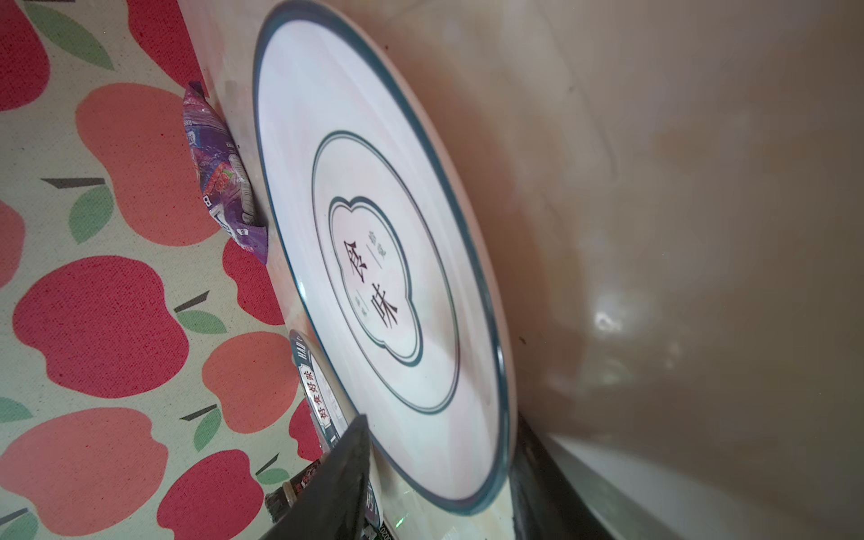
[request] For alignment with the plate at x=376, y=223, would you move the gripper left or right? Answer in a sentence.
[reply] The plate at x=376, y=223 is positioned to the gripper's left.
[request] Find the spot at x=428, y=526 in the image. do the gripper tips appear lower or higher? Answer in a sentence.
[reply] The gripper tips are higher in the image.
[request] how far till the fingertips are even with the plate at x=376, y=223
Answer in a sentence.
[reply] The along-axis distance from the fingertips to the plate at x=376, y=223 works out to 0.041 meters.
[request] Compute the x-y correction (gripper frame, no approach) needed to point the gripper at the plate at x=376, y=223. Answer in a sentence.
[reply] In the gripper's frame, pointing the fingers straight at the plate at x=376, y=223 calls for a shift of 0.022 meters left and 0.050 meters up.
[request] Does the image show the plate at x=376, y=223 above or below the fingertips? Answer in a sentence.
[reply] The plate at x=376, y=223 appears above the fingertips in the image.
